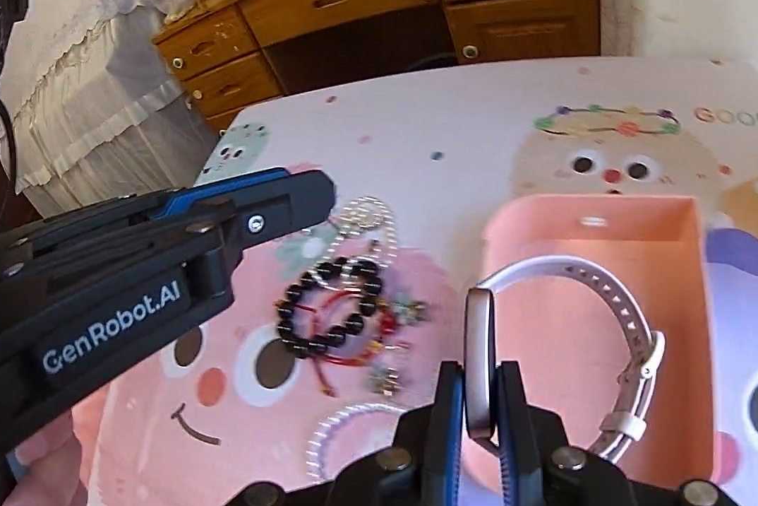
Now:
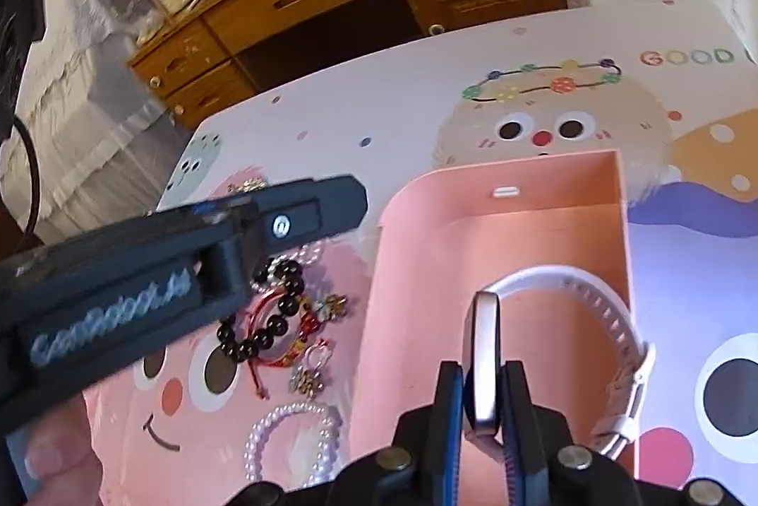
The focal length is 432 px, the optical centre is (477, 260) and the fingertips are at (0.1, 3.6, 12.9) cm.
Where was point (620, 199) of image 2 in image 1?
[697, 240]
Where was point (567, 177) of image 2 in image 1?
[649, 216]
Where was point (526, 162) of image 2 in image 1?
[611, 198]
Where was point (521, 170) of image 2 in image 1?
[607, 204]
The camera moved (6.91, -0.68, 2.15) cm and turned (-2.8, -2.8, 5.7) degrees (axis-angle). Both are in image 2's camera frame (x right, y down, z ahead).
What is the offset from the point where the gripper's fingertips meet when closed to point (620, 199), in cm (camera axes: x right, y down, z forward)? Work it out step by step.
Same point in image 1: (697, 240)
Lens distortion: too large to triangulate
Estimated depth ≈ 20.3 cm
Right of the camera ≈ 7.0 cm
Down from the camera ≈ -3.0 cm
From the fingertips = (right, down, depth) − fingertips = (7.0, -3.0, 20.3) − (0.1, 3.6, 12.9) = (6.9, -6.6, 7.4) cm
Between the fingers? no
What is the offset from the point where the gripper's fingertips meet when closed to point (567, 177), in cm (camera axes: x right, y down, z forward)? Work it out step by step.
Same point in image 1: (649, 216)
Lens distortion: too large to triangulate
Estimated depth ≈ 23.4 cm
Right of the camera ≈ 5.0 cm
Down from the camera ≈ -4.6 cm
From the fingertips = (right, down, depth) − fingertips = (5.0, -4.6, 23.4) − (0.1, 3.6, 12.9) = (4.9, -8.2, 10.5) cm
Between the fingers? no
